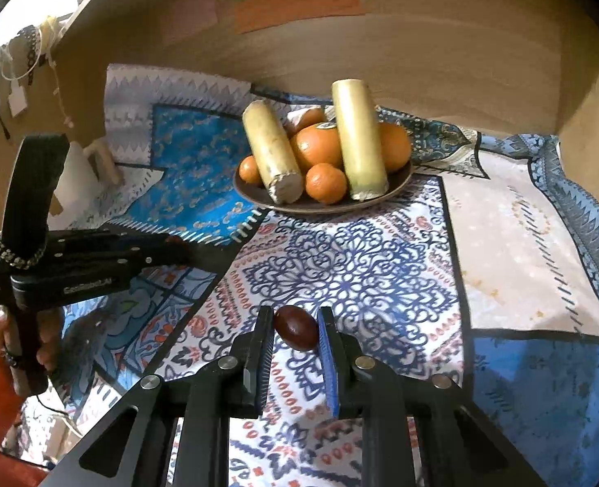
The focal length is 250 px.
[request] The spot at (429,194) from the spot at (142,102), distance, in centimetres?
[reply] 39.5 centimetres
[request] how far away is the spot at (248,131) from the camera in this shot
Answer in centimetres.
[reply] 23.2 centimetres
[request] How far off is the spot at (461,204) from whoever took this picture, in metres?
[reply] 0.211 metres
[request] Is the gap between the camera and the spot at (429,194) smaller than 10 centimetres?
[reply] no
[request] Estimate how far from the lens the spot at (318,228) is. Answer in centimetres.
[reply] 20.9 centimetres
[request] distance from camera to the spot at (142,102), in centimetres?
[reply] 27.6 centimetres
